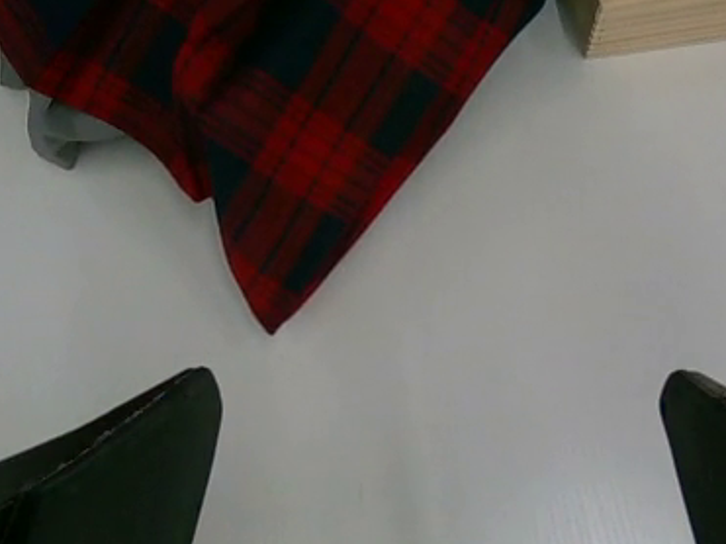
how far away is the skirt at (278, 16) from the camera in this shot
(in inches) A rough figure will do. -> Around 14 inches.
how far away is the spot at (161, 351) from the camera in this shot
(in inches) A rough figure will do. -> Around 17 inches.
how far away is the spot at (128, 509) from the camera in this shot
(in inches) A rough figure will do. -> Around 4 inches.
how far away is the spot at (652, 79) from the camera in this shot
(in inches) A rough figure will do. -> Around 18 inches.
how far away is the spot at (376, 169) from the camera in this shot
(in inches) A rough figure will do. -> Around 15 inches.
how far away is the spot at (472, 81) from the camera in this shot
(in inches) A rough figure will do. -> Around 15 inches.
